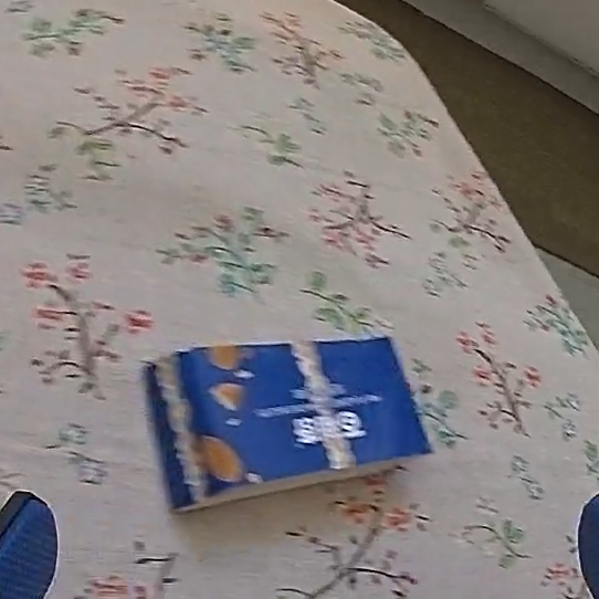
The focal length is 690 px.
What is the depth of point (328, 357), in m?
0.274
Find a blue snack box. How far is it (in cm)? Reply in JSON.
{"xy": [244, 420], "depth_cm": 24.4}
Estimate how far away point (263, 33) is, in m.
0.364
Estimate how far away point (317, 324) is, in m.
0.301
